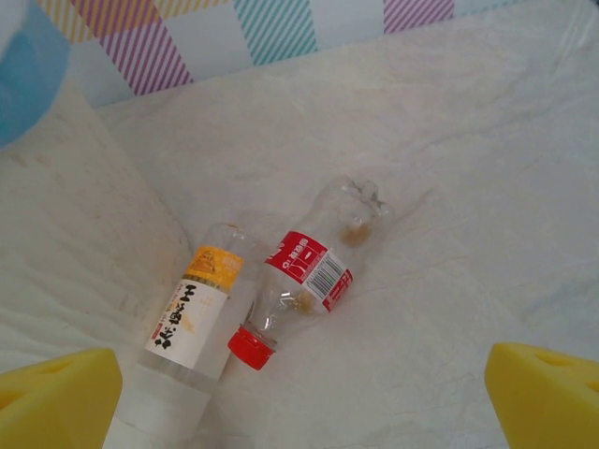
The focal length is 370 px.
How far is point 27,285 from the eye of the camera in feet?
0.570

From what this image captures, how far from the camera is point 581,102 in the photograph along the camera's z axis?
34.7 centimetres

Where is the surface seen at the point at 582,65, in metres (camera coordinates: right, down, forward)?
(0.291, -0.162, 0.370)

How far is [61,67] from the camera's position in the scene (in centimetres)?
17.0

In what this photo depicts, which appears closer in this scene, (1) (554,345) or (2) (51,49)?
(2) (51,49)

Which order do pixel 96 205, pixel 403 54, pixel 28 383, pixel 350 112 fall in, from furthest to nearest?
pixel 403 54
pixel 350 112
pixel 96 205
pixel 28 383

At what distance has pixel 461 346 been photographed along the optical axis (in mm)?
261

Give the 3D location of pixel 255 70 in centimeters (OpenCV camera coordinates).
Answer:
(-5.1, -20.1, 47.5)

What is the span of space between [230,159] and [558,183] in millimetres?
311

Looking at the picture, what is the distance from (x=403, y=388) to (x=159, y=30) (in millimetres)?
468

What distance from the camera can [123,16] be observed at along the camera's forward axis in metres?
0.429

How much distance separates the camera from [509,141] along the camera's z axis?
0.341 m

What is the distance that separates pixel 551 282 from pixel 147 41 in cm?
50.0

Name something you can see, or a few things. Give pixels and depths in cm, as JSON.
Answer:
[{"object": "yellow-label bottle", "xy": [198, 313], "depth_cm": 25.2}, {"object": "table", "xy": [468, 187], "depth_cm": 32.5}, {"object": "bin", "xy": [65, 215], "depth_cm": 18.6}]

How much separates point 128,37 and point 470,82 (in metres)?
0.405

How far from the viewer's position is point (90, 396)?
0.081 metres

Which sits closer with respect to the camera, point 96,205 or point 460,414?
point 96,205

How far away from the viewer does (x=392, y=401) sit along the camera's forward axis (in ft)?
0.829
